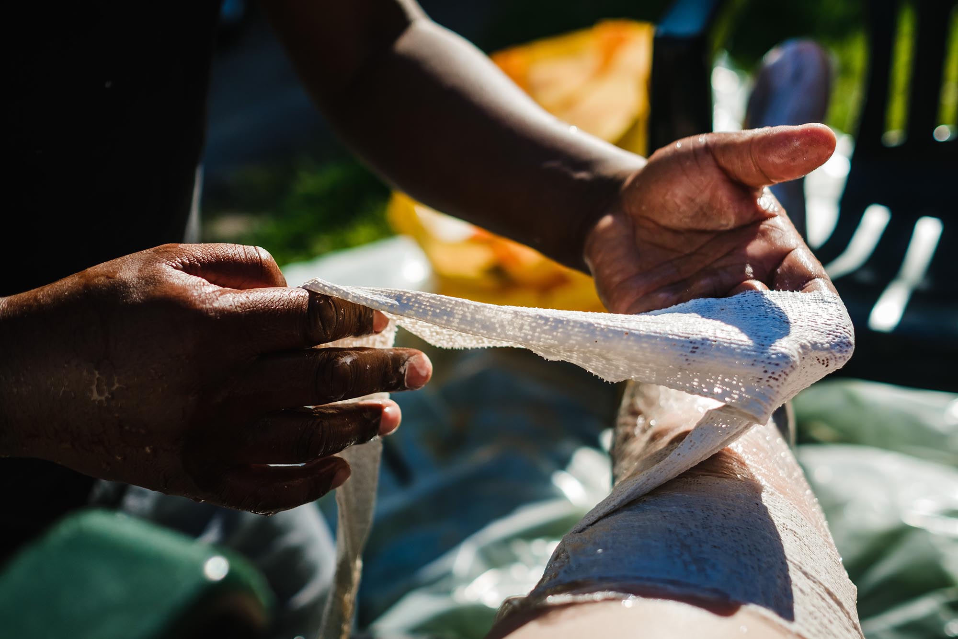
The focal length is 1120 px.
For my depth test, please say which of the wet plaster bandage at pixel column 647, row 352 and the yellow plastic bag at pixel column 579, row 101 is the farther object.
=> the yellow plastic bag
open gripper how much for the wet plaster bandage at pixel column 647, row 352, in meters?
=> 0.087 m
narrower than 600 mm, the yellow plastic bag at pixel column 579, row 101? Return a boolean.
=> true
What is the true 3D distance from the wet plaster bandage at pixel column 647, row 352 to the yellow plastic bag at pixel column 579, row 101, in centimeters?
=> 83.3 cm
